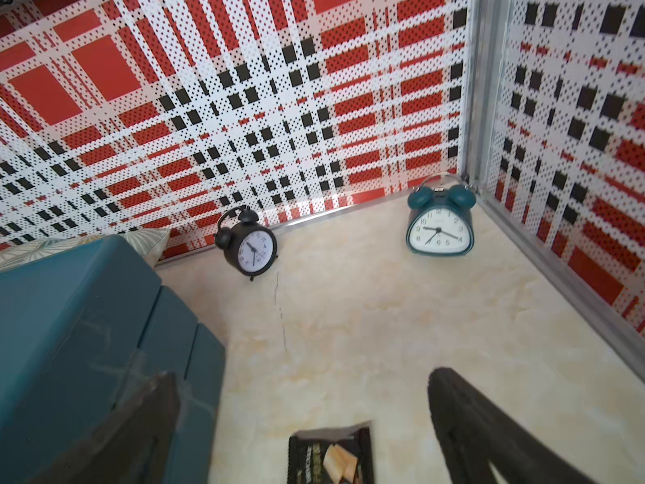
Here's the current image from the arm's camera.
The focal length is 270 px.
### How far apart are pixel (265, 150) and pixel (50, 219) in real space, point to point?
49.1 cm

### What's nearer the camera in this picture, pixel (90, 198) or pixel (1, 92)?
pixel (1, 92)

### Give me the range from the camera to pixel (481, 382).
30.4 cm

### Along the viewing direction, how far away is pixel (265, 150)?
51.8 cm

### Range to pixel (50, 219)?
53.4 cm

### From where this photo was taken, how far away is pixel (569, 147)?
36.3 cm

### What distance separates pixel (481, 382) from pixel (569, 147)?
28.9 cm

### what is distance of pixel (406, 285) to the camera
40.7 cm

